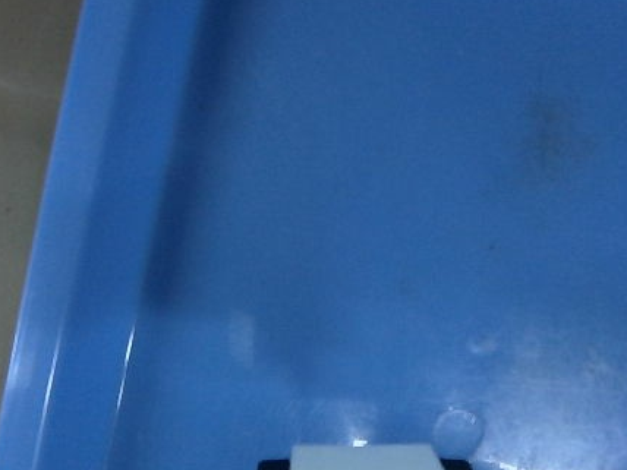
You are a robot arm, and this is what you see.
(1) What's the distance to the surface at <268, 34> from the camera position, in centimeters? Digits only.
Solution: 20.7
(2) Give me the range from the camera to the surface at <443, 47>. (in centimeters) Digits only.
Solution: 20.5
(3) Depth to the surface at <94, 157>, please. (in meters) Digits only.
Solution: 0.180
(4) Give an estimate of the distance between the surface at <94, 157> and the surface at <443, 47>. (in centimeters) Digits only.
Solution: 10.6
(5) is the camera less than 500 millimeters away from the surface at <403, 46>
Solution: Yes.
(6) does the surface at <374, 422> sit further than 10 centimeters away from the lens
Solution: Yes.
